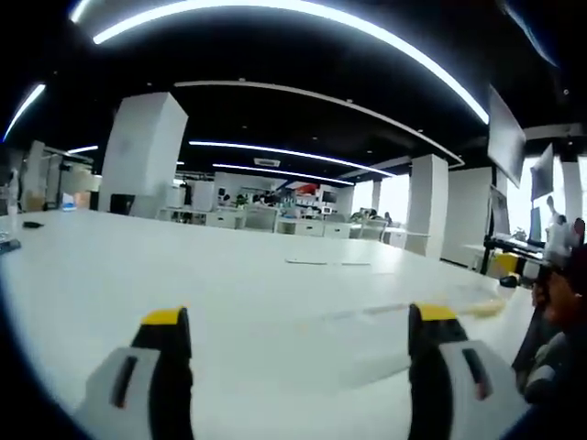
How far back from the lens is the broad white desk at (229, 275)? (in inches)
15.9
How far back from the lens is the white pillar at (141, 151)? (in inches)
80.8
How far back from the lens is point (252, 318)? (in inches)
9.9
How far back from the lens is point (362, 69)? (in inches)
75.8
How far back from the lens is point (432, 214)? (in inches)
145.5
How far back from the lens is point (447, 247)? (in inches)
155.8
